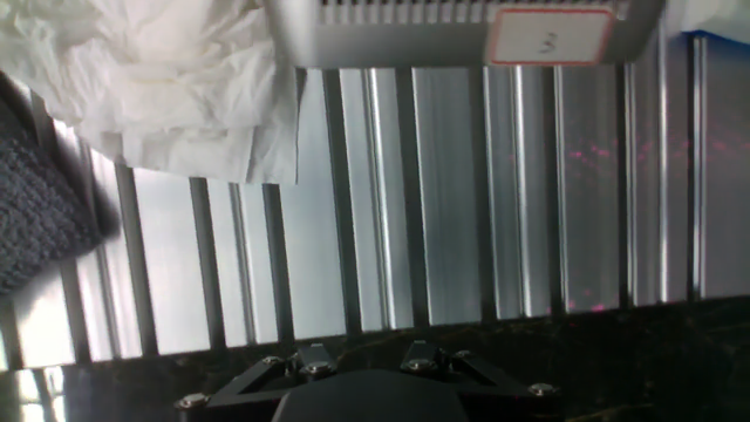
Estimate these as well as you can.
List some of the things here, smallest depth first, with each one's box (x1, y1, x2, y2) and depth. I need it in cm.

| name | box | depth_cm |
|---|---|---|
| gray metal box | [267, 0, 664, 68] | 11.0 |
| white crumpled tissue paper | [0, 0, 296, 183] | 26.7 |
| dark gray cloth | [0, 101, 101, 299] | 27.5 |

